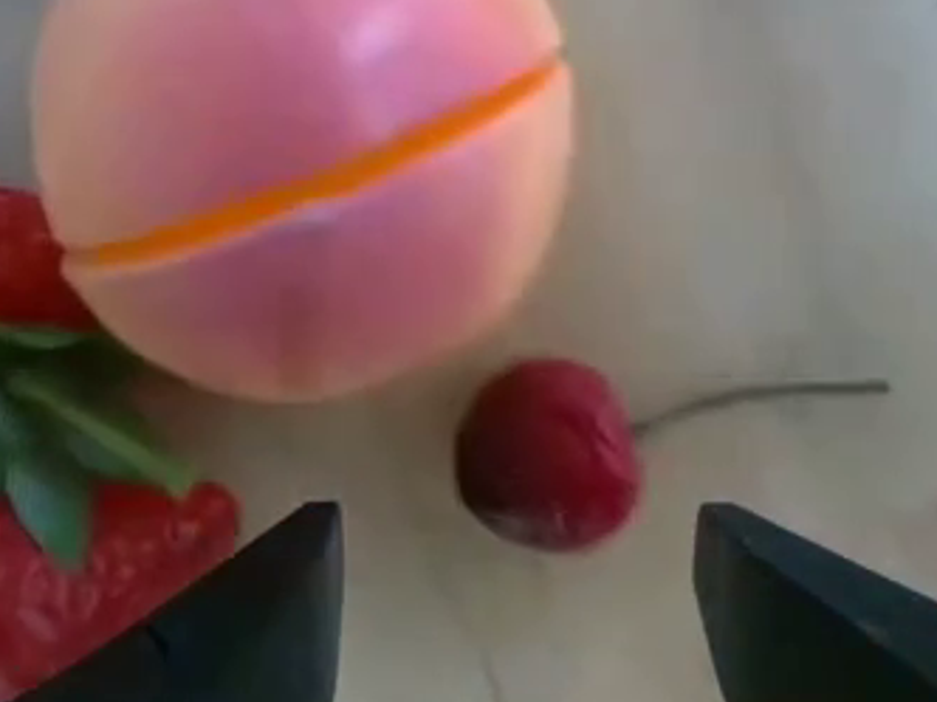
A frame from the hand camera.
If only the left half of the picture were blacked out, would the peach ball be mostly blacked out too?
Answer: yes
With col = 1 - int(2 * x / width), which index would the peach ball get, column 0 or column 1?
Answer: column 1
Pushing a blind up over this picture from the bottom, which disappears first: the peach ball or the small dark-red cherry near column 551, row 455?
Answer: the small dark-red cherry
Which of the peach ball or the small dark-red cherry near column 551, row 455 could a straight wire from the camera reach only using the longer length?
Answer: the small dark-red cherry
Suppose a leash fixed at the camera lets a toy go as far as the peach ball at most. Could the toy get to the small dark-red cherry near column 551, row 455?
Answer: no
When handing tools across in bottom-to-top image order, which of the peach ball or the small dark-red cherry near column 551, row 455 passes over last?
Answer: the peach ball
